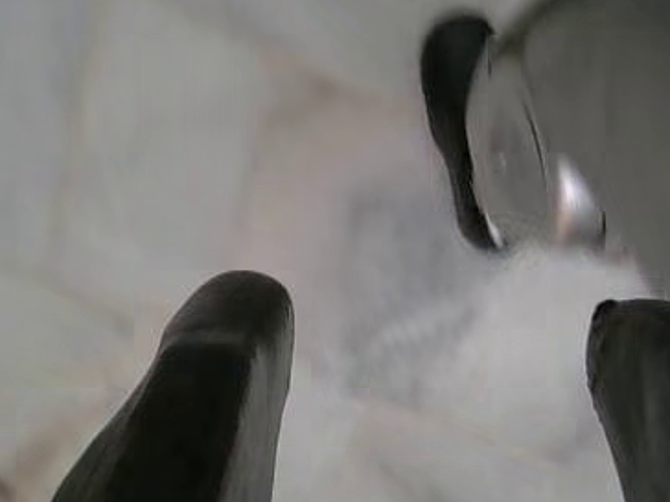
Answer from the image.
<question>Estimate the real-world distance between the spot at pixel <89, 127> and the spot at pixel <188, 370>.
[A] 117.9 centimetres
[B] 58.4 centimetres
[C] 238.1 centimetres
[D] 480.7 centimetres</question>
<answer>[B]</answer>
<question>From where this photo was taken, how far away is the spot at pixel <89, 127>?
[A] 37.7 centimetres
[B] 61.5 centimetres</question>
<answer>[B]</answer>
<question>Say which is nearer to the lens: the spot at pixel <273, 361> or the spot at pixel <370, 449>.
[A] the spot at pixel <370, 449>
[B] the spot at pixel <273, 361></question>
<answer>[B]</answer>
<question>How far away does the spot at pixel <74, 188> sit from the point where this was shot?
[A] 30.8 centimetres
[B] 63.1 centimetres
[C] 15.1 centimetres</question>
<answer>[B]</answer>
<question>How far away does the spot at pixel <188, 370> sit from the point where this was shot?
[A] 4.2 centimetres
[B] 7.2 centimetres</question>
<answer>[B]</answer>
<question>Camera-to-spot at pixel <262, 302> range?
[A] 4.7 centimetres
[B] 9.0 centimetres
[C] 2.4 centimetres</question>
<answer>[B]</answer>
<question>Estimate how far from the lens the spot at pixel <92, 376> is.
[A] 34.8 centimetres
[B] 253.4 centimetres
[C] 130.8 centimetres
[D] 67.5 centimetres</question>
<answer>[D]</answer>
